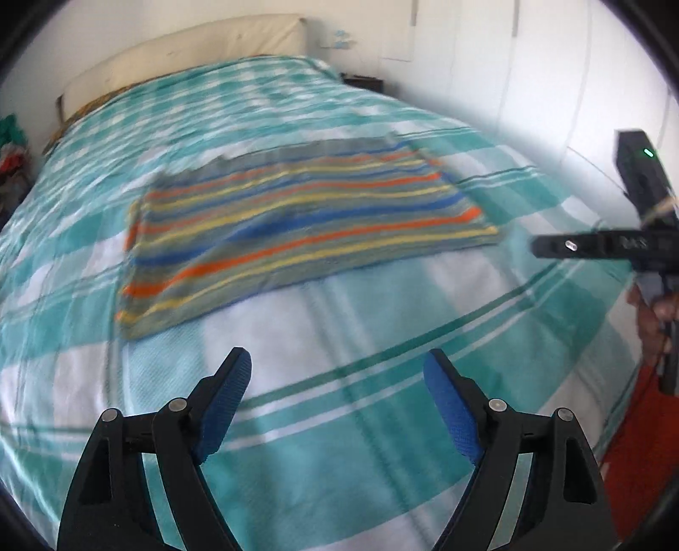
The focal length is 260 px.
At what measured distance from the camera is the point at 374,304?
17.9 centimetres

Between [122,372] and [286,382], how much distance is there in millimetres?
126

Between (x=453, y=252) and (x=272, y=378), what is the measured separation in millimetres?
181

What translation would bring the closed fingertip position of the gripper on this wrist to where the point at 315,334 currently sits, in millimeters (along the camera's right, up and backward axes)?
(-13, 1, -33)

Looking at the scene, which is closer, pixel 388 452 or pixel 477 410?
pixel 477 410

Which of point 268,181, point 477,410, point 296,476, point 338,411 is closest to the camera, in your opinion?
point 477,410

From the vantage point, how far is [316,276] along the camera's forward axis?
0.194 m

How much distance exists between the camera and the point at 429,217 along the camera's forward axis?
0.832 feet

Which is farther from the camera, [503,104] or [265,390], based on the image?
[503,104]

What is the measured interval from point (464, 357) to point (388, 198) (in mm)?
186

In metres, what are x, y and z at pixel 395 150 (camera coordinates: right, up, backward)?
(0.093, 0.204, -0.366)

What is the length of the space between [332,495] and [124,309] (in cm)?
20.9

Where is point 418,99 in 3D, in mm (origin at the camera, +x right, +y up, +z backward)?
(537, 1191, -1355)

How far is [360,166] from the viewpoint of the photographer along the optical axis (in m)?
0.324

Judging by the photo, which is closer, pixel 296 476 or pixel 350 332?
pixel 296 476

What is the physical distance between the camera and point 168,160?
0.378 metres

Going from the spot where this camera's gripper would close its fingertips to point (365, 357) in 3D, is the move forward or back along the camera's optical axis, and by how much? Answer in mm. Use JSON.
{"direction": "forward", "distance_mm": 22}

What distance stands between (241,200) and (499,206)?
1.044ft

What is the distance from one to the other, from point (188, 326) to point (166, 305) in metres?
0.035

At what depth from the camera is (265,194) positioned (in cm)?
27.5

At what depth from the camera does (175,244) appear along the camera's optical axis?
0.222 metres

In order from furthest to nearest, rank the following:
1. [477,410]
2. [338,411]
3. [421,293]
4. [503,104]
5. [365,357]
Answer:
[503,104], [421,293], [365,357], [338,411], [477,410]

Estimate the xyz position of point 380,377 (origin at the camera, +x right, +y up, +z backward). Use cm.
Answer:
(2.6, -5.7, -14.5)

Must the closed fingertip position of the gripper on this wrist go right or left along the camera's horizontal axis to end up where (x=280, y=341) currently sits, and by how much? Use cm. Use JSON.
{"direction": "left", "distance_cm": 3.5}

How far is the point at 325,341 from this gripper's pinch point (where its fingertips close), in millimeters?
30

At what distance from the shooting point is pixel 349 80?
125.9cm

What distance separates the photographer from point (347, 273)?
0.198 metres
